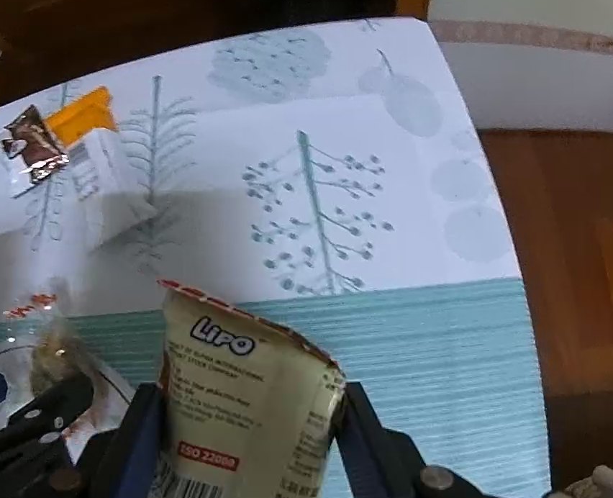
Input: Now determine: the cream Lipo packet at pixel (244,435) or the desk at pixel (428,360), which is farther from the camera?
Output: the desk
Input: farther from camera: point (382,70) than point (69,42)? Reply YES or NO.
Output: NO
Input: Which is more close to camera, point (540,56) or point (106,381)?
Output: point (106,381)
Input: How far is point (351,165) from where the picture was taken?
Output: 26.1 centimeters
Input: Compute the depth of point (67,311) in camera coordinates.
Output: 24.0 centimeters
